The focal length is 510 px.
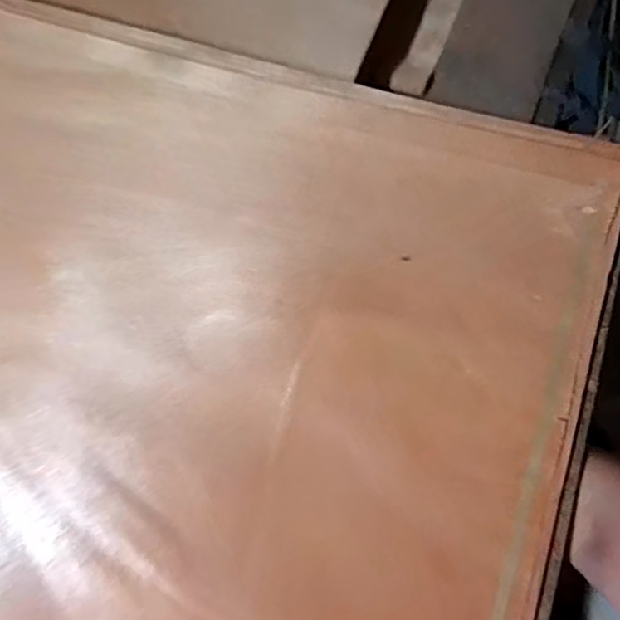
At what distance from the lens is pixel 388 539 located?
12.07 inches

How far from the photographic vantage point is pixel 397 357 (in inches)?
13.11

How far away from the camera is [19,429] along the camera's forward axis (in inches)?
12.92

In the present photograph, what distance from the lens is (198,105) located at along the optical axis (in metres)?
0.375

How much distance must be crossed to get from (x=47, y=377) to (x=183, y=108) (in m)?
0.207

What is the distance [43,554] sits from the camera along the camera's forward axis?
12.37 inches

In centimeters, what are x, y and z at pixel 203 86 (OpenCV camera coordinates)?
(-7.6, -16.1, 37.7)

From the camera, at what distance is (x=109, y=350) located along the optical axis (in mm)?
337

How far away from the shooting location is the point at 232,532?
31.3 cm

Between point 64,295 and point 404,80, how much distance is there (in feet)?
2.033

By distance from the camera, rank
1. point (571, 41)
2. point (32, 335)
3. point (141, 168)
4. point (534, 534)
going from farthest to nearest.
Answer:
point (571, 41) > point (141, 168) > point (32, 335) > point (534, 534)

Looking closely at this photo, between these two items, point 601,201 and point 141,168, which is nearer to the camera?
point 601,201

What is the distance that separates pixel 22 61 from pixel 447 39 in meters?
0.617

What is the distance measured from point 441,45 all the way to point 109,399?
72.2cm

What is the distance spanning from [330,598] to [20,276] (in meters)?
0.290

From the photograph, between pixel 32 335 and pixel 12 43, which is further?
pixel 12 43

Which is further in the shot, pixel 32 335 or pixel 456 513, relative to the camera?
pixel 32 335

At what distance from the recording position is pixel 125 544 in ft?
1.032

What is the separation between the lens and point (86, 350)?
1.106ft

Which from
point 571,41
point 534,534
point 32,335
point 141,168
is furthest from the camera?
point 571,41

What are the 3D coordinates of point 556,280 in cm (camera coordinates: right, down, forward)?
(16.2, -2.0, 32.5)

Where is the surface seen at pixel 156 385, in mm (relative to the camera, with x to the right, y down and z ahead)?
(-97, 48, 331)

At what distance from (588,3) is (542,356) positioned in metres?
0.745
